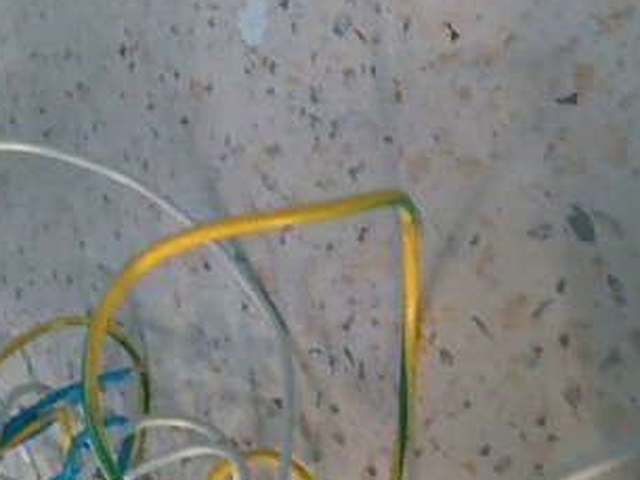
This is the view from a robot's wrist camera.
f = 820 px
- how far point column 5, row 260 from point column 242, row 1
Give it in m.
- 0.101 metres
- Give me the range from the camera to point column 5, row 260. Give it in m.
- 0.212 metres
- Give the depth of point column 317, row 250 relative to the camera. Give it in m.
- 0.134 metres
